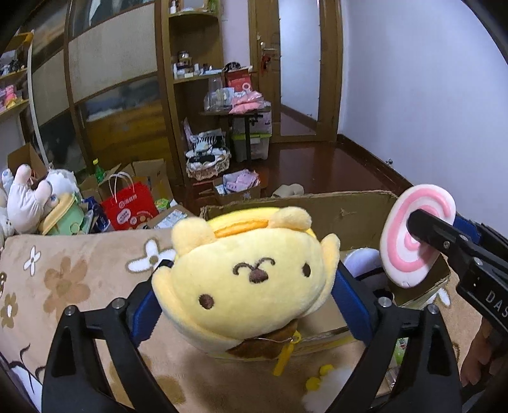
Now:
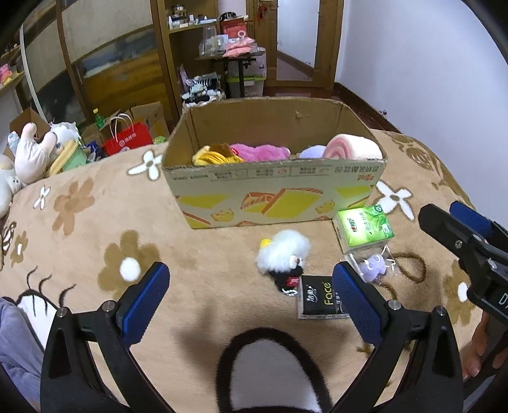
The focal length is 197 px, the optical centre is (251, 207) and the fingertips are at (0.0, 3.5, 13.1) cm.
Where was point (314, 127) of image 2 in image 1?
[358, 224]
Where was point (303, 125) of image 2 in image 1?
[345, 222]
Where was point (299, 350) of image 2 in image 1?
out of view
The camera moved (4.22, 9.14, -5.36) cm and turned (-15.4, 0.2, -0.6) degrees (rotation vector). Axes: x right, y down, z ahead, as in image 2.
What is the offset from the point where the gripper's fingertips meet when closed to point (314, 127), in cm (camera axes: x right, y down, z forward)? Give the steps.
In image 1: (358, 224)
Lens distortion: too large to triangulate
Depth ~ 29.0 cm
Right of the camera ~ 10.3 cm
Down from the camera ~ -13.1 cm
Offset = (right, down, depth) - fingertips = (10.3, -13.1, 29.0) - (0.0, 3.5, 13.1) = (10.3, -16.6, 15.9) cm
Between the fingers? no
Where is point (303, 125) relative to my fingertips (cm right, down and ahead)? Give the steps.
In image 1: (345, 222)
Lens distortion: too large to triangulate
Depth ~ 28.8 cm
Right of the camera ~ 8.4 cm
Down from the camera ~ -13.1 cm
Offset = (right, down, depth) - fingertips = (8.4, -13.1, 28.8) - (0.0, 3.5, 13.1) = (8.4, -16.6, 15.7) cm
Between the fingers? no
